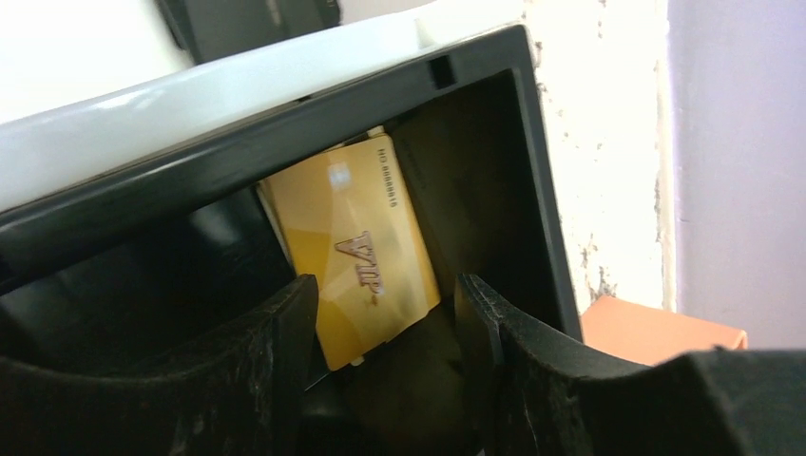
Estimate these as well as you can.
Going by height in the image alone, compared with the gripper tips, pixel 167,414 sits lower.
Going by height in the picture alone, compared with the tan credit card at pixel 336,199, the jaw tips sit lower.
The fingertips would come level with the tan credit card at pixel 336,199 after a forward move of 3 centimetres.
